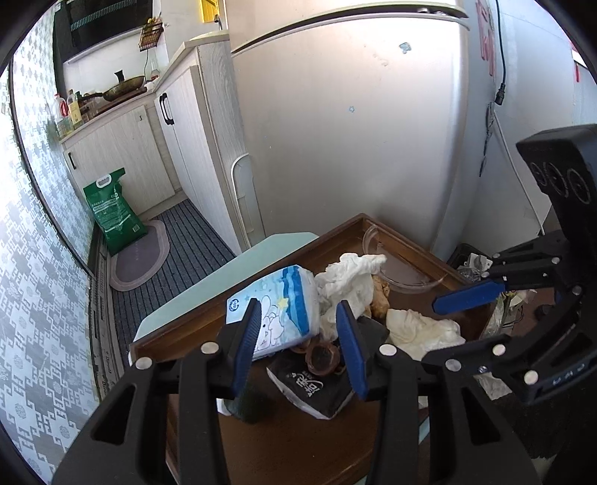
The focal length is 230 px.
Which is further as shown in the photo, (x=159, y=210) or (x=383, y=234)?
(x=159, y=210)

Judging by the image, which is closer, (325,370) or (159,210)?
(325,370)

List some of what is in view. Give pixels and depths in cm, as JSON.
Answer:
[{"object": "blue tissue pack", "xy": [284, 313], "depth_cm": 13.7}]

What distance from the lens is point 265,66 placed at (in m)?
0.27

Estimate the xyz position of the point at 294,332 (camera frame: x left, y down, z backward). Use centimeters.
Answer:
(0.1, 5.0, -12.6)

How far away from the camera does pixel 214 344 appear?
3.10 inches

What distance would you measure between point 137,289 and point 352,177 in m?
0.95

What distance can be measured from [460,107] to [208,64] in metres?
0.45

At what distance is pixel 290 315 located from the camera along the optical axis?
134 millimetres

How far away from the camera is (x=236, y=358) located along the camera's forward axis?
0.252 feet

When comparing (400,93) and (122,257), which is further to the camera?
(122,257)

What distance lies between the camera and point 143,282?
2.699ft

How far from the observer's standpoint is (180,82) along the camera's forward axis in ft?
1.31

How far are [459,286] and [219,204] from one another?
0.59 metres

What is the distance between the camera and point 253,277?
7.80 inches

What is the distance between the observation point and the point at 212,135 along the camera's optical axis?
43.7 centimetres

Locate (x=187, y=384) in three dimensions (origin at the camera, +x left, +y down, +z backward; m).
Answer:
(0.034, 0.043, -0.056)
